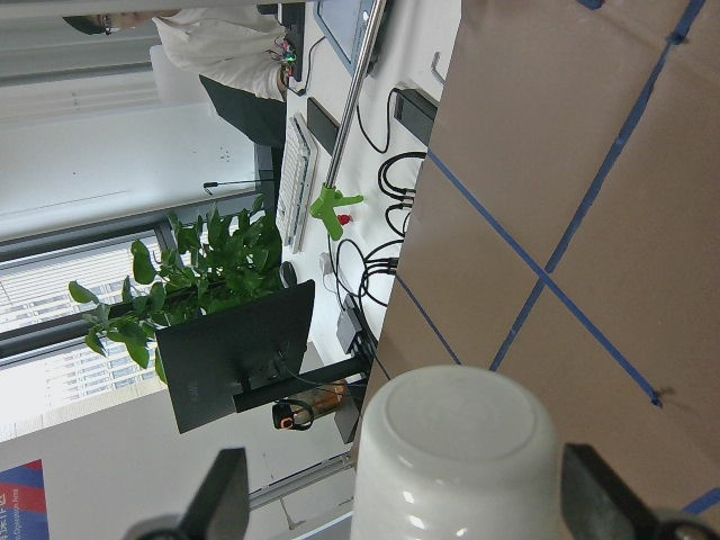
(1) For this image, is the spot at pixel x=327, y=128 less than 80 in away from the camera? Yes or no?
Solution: yes
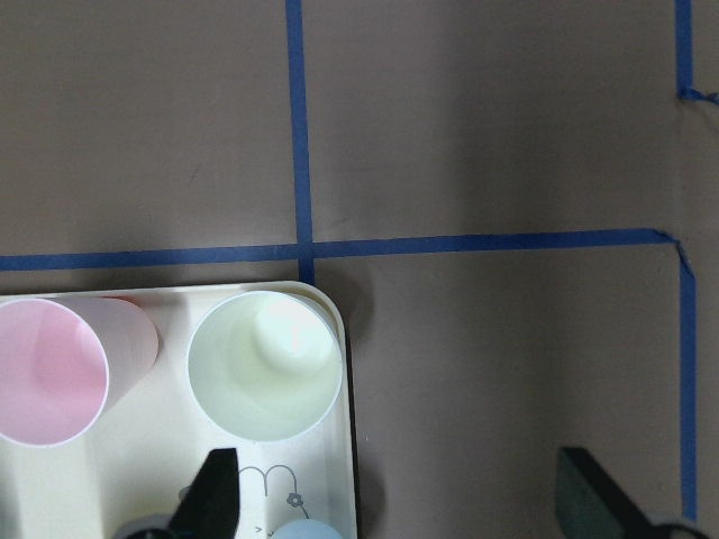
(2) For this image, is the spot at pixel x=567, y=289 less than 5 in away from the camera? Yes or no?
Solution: no
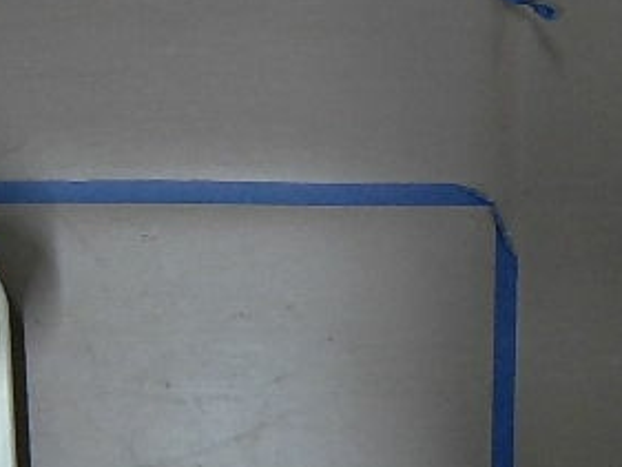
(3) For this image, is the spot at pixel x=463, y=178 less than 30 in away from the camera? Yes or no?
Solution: yes
